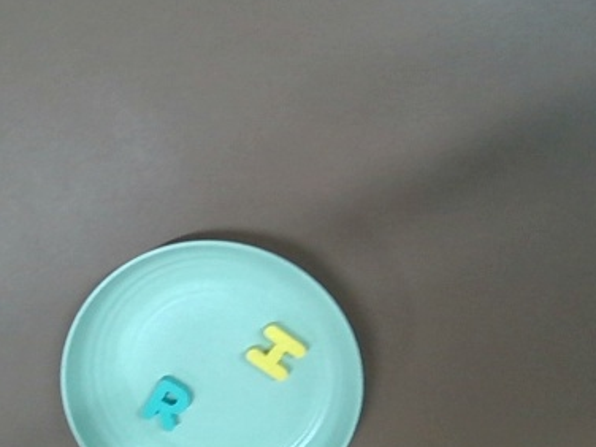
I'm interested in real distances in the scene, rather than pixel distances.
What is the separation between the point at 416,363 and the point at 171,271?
0.593ft

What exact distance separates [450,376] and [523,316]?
6.5 cm

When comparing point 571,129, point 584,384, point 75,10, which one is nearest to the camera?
point 75,10

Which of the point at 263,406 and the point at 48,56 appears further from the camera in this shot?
the point at 263,406

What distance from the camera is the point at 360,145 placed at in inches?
15.97

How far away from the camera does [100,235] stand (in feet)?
1.330

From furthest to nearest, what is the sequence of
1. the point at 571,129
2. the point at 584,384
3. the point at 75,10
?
the point at 584,384
the point at 571,129
the point at 75,10

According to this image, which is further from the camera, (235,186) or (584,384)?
(584,384)

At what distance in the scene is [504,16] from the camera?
0.399 meters

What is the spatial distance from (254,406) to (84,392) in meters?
0.118

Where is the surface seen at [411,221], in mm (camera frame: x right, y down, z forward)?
(74, -1, 415)

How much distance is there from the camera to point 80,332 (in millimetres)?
391

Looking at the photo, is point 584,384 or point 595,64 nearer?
point 595,64

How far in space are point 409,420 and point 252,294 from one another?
14.7cm

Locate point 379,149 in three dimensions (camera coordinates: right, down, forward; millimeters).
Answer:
(52, -47, 407)

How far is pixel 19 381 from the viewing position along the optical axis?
417 millimetres

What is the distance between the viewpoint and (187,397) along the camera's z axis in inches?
16.28

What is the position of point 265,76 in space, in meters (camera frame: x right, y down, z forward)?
(-0.021, -0.092, 0.396)

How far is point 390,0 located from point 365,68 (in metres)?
0.043

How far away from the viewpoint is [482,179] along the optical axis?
1.355 feet

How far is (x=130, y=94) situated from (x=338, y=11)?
0.459 ft

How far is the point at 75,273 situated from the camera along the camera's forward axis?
16.06 inches

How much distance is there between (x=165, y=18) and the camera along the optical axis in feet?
1.272
